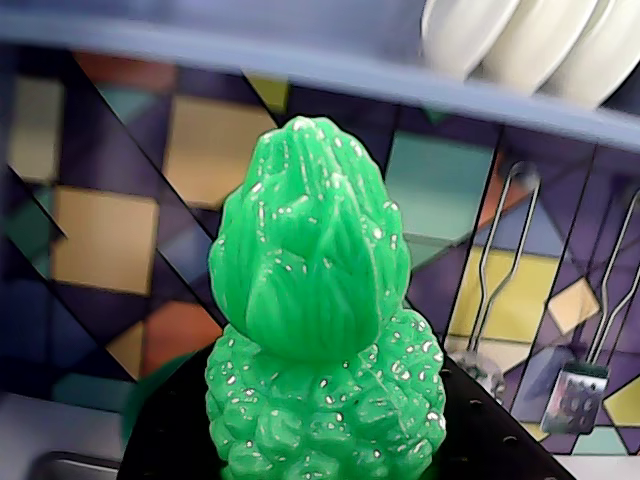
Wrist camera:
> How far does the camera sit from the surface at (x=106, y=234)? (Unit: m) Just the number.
0.310
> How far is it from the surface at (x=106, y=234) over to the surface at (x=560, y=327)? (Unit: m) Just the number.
0.246
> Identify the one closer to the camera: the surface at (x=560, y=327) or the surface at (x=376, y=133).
surface at (x=376, y=133)
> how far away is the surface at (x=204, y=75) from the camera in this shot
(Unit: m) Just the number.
0.287
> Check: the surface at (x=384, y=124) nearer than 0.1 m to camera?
No
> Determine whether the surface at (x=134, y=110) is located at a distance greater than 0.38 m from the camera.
No
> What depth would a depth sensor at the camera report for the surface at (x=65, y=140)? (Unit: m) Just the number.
0.292
